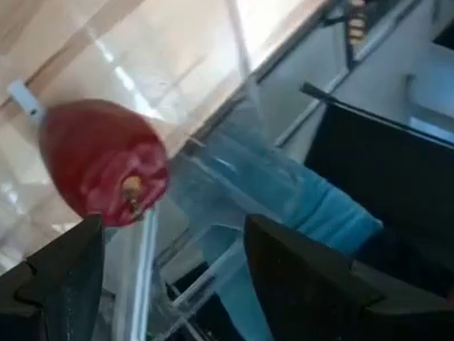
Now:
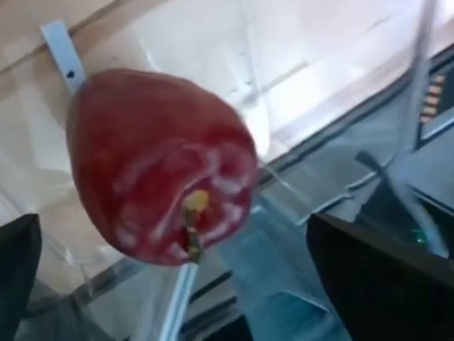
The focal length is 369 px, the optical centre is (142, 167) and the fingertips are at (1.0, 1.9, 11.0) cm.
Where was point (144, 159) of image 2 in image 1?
[94, 168]
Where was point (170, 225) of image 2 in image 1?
[118, 201]
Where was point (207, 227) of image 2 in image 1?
[143, 197]
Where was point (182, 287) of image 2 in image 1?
[148, 234]
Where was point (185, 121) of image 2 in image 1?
[113, 138]
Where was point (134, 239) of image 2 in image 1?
[100, 214]
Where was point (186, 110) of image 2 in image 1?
[113, 132]
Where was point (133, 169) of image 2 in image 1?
[89, 175]
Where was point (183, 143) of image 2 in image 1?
[115, 153]
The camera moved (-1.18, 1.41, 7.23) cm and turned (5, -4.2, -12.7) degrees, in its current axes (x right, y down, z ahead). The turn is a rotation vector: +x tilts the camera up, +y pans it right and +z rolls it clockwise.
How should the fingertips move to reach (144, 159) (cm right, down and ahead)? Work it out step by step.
Same point in image 1: (94, 168)
Lens distortion: small
Corrected for the turn = (94, 168) rotated by (-5, 4.2, 12.7) degrees = (118, 192)
Disparity in y = 192 - 159 = 33 px
Pixels from centre = 192 - 167 = 25 px
Depth = (focal length · move down - pixels from centre · move ahead) / disparity = (369 · 1.41 - 25 · 7.23) / 33 = (520.29 - 180.75) / 33 = 339.54 / 33 = 10.3 cm
Right of the camera = (x - centre x) · depth / focal length = (144 - 142) · 10.3 / 369 = 0.1 cm
Down from the camera = (y - centre y) · depth / focal length = (159 - 167) · 10.3 / 369 = -0.2 cm
From the fingertips = (right, down, depth) - fingertips = (0.1, -0.2, 10.3) - (1.0, 1.9, 11.0) = (-0.9, -2.1, -0.7) cm
Would closing now pinch that exact spot? no
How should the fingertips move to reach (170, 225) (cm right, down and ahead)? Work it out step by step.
Same point in image 1: (118, 201)
Lens distortion: small
Corrected for the turn = (118, 201) rotated by (-5, 4.2, 12.7) degrees = (134, 230)
Disparity in x = 134 - 170 = -36 px
Pixels from centre = 134 - 142 = -8 px
Depth = (focal length · move right - pixels from centre · move ahead) / disparity = (369 · (-1.18) - (-8) · 7.23) / (-36) = (-435.42 - (-57.84)) / (-36) = -377.58 / (-36) = 10.5 cm
Right of the camera = (x - centre x) · depth / focal length = (170 - 142) · 10.5 / 369 = 0.8 cm
Down from the camera = (y - centre y) · depth / focal length = (225 - 167) · 10.5 / 369 = 1.7 cm
From the fingertips = (right, down, depth) - fingertips = (0.8, 1.7, 10.5) - (1.0, 1.9, 11.0) = (-0.2, -0.2, -0.5) cm
Would closing now pinch that exact spot? yes
